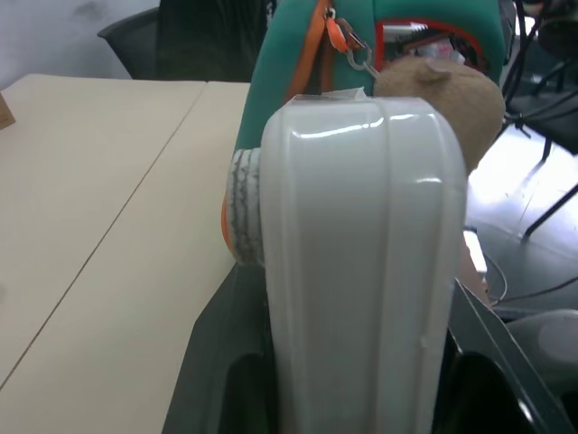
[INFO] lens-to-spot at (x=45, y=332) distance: 0.309m
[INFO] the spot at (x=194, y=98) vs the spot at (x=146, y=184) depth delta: 0.212m
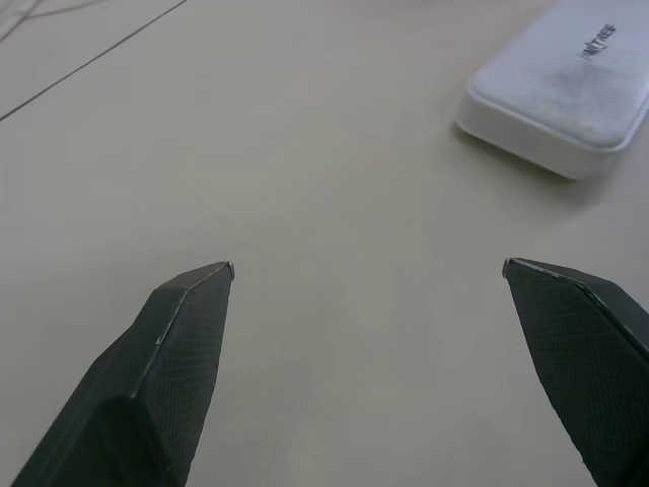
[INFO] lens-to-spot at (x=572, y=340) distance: 0.074m
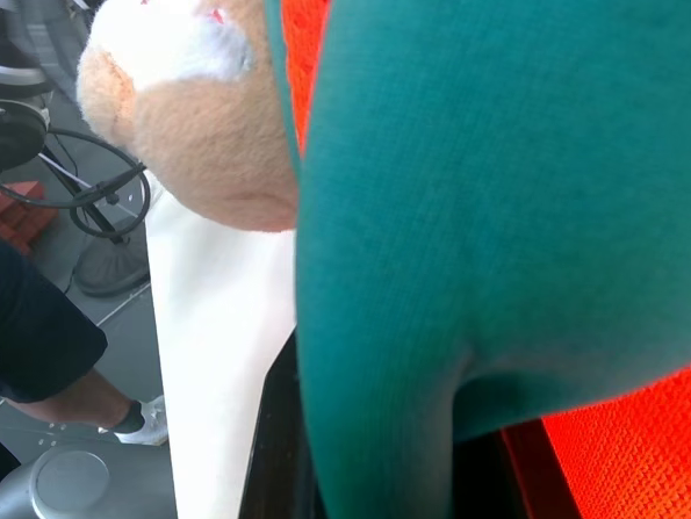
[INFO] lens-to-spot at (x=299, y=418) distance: 0.061m
